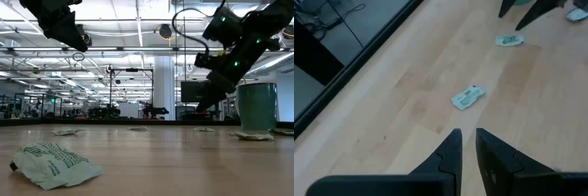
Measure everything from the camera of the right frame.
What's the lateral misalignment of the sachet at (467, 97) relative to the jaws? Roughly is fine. Estimate: 2 centimeters right.
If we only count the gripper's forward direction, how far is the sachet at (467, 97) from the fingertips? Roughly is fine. The sachet at (467, 97): 22 centimeters.
